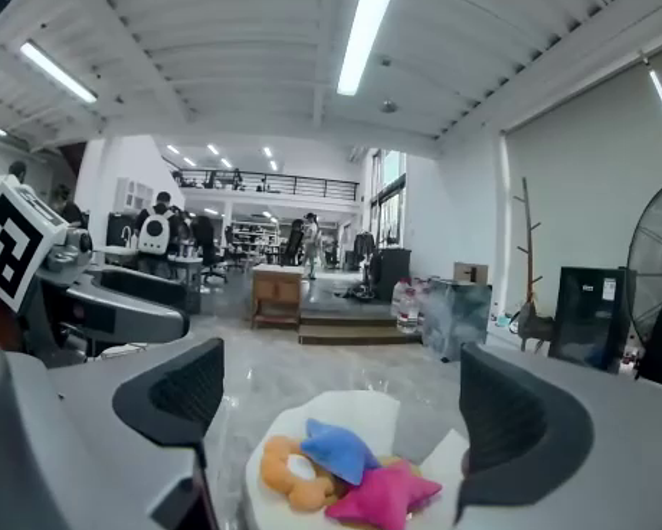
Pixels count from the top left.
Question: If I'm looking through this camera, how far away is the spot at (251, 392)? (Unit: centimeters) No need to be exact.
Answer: It's about 144 cm away.

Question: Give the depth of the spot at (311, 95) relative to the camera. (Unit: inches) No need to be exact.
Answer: It's about 84 in away.

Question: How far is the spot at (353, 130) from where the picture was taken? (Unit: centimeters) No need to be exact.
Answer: It's roughly 269 cm from the lens.

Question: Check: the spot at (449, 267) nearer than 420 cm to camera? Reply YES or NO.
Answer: YES

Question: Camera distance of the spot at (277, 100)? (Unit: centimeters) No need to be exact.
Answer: Roughly 223 cm.

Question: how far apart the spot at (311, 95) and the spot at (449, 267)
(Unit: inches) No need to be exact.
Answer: It comes to 113 in.

